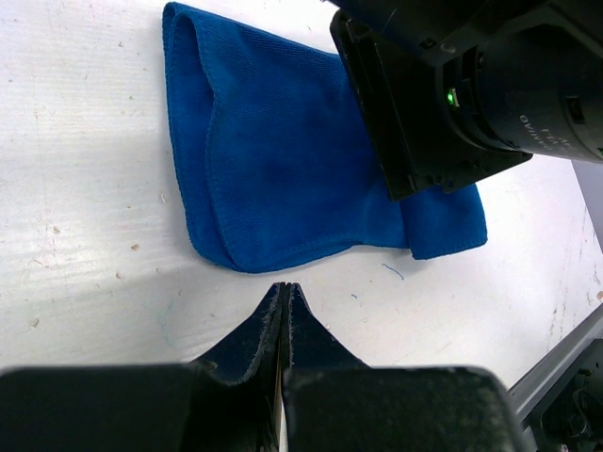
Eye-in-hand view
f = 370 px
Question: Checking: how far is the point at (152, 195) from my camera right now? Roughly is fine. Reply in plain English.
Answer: The point at (152, 195) appears at a camera distance of 19 centimetres.

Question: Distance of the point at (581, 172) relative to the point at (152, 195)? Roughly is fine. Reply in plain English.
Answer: The vector from the point at (152, 195) to the point at (581, 172) has a length of 64 centimetres.

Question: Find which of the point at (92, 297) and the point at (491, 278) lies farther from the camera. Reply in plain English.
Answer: From the camera's viewpoint, the farther of the point at (92, 297) and the point at (491, 278) is the point at (491, 278).

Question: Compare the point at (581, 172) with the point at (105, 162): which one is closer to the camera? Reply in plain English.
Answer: Comparing the point at (581, 172) with the point at (105, 162), the nearer to the camera is the point at (105, 162).

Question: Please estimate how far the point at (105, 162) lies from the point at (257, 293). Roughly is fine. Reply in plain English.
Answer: The distance from the point at (105, 162) to the point at (257, 293) is 10 centimetres.

